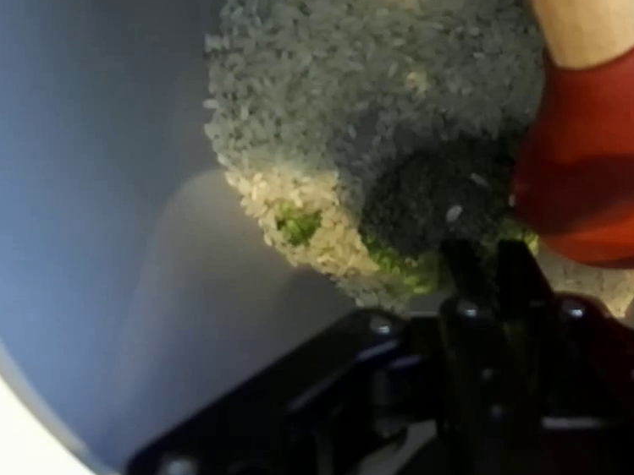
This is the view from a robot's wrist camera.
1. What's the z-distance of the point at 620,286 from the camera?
Somewhere near 0.191m.
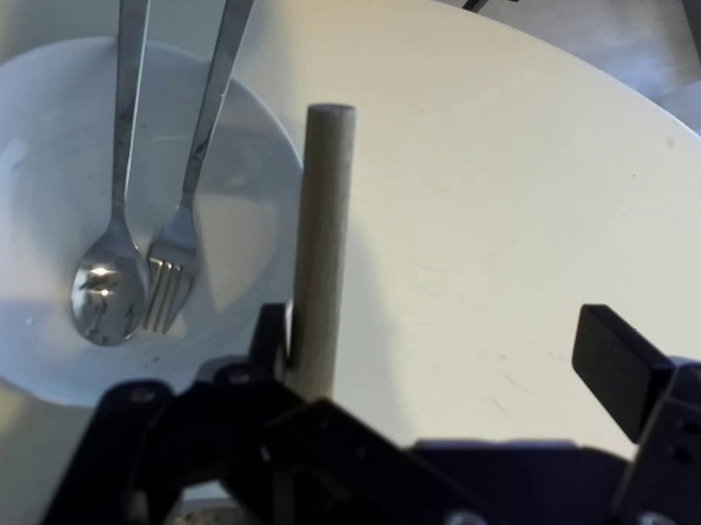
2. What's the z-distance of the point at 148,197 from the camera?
Somewhere near 0.291m.
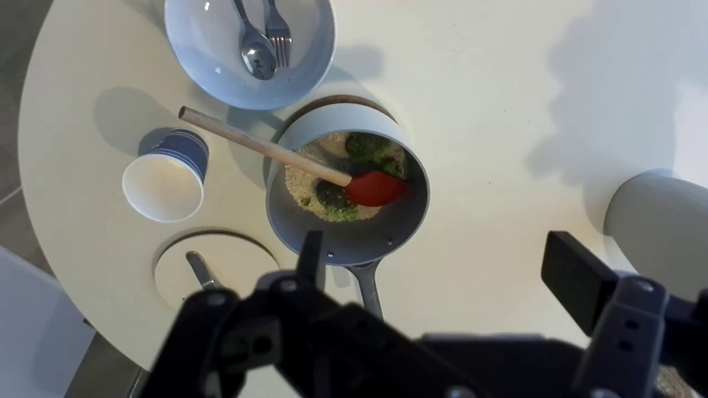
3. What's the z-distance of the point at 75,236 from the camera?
Somewhere near 0.606m.
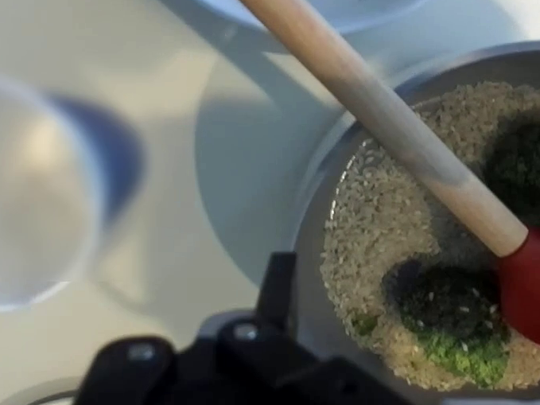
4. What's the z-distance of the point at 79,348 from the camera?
Somewhere near 0.360m.
